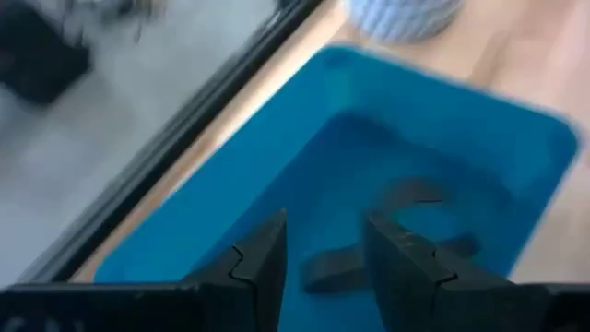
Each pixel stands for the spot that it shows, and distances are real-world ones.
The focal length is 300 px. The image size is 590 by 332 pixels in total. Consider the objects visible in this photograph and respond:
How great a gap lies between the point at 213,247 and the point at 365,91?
0.629 feet

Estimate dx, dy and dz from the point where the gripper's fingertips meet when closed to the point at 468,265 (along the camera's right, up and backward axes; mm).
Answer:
(28, -2, 44)

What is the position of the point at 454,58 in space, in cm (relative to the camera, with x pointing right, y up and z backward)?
(15.9, 11.2, -30.0)

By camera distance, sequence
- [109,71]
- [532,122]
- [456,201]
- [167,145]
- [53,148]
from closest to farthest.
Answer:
[532,122] < [456,201] < [167,145] < [53,148] < [109,71]

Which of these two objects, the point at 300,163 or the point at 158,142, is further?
the point at 158,142

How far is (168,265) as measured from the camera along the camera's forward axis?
230mm

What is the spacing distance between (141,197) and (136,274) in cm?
10.6

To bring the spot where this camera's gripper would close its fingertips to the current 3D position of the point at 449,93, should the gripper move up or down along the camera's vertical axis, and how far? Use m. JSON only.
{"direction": "up", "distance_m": 0.073}

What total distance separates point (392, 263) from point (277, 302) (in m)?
0.03

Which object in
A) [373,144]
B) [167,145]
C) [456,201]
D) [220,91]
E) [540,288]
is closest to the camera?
[540,288]

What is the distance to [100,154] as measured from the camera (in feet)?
5.53

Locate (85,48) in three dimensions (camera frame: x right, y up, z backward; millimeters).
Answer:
(-1642, 932, -2283)

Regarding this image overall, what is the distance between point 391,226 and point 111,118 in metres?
2.14

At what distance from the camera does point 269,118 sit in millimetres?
242

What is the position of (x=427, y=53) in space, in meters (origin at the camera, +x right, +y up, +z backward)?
(0.136, 0.121, -0.312)

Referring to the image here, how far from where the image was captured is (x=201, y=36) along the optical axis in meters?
2.08

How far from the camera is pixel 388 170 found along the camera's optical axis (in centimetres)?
25.1

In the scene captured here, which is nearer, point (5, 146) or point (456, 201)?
point (456, 201)

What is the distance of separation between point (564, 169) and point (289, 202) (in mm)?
183

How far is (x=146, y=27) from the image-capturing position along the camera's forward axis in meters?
2.33

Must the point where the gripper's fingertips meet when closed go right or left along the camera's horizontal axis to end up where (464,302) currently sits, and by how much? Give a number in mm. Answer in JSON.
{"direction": "right", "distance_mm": 18}

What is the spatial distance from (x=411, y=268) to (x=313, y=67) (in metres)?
0.22

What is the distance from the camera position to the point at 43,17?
72.91 inches

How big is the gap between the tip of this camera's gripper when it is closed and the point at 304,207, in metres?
0.14

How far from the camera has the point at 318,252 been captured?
0.754ft

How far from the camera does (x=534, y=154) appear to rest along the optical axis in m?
0.19

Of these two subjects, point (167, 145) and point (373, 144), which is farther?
point (167, 145)
